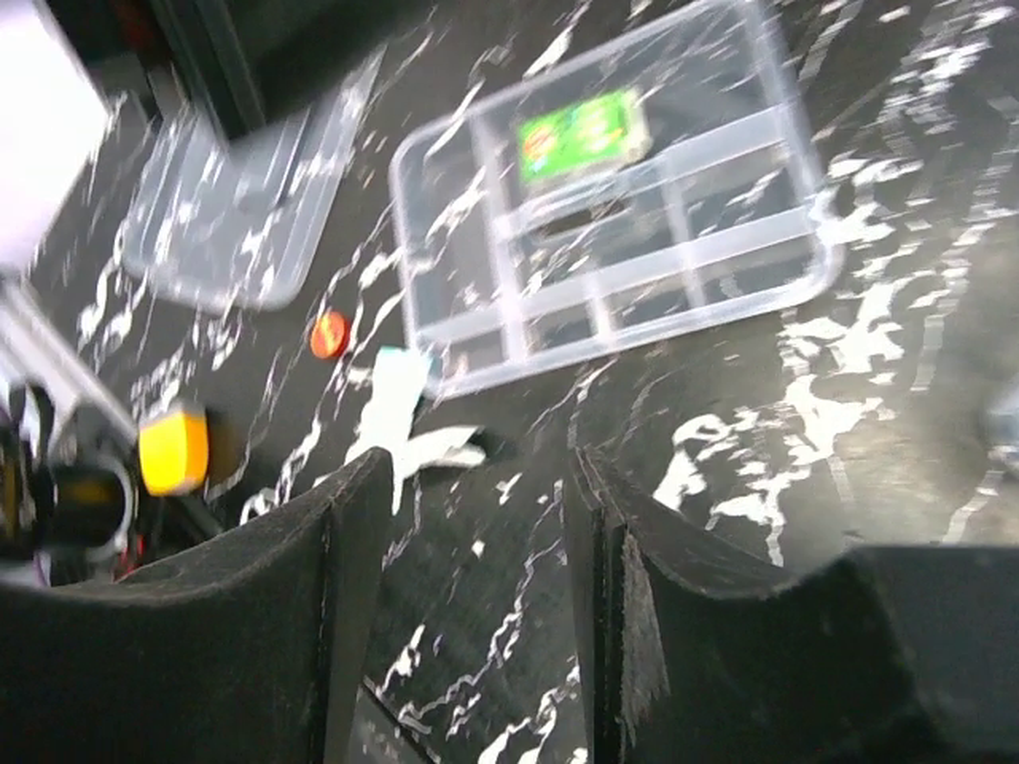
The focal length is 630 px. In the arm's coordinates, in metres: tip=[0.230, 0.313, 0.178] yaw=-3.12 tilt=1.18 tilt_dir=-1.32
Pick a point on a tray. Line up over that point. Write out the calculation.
Tray: pixel (558, 260)
Spot straight below the gripper: (646, 499)
Gap right in the image ~ -0.038 m
Gap up in the image ~ 0.125 m
Image right, in the arm's axes = (cos(yaw), sin(yaw)) = (cos(-3.12), sin(-3.12)) = (-1.000, -0.022)
Image up, in the arm's axes = (-sin(yaw), cos(yaw)) = (0.022, -1.000)
Move = gap right * image right + gap up * image up = -0.038 * (-1.000, -0.022) + 0.125 * (0.022, -1.000) = (0.041, -0.124) m
New position = tip + move = (0.230, 0.313) + (0.041, -0.124) = (0.271, 0.189) m
Distance to move = sqrt(0.041**2 + (-0.124)**2) = 0.131 m
Lined up to begin with (within 0.02 m)? 0.131 >= 0.02, so no
